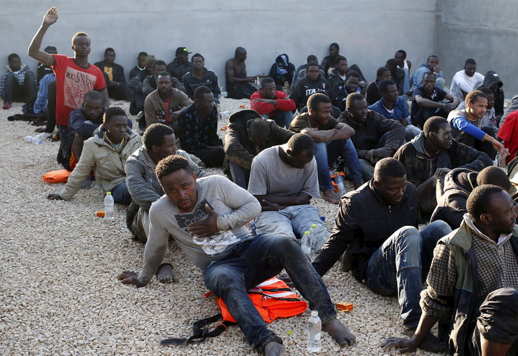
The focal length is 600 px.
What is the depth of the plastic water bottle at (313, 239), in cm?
616.8
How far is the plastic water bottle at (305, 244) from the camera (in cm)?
607.0
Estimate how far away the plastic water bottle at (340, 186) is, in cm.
810.2
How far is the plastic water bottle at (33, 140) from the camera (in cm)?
1076.6
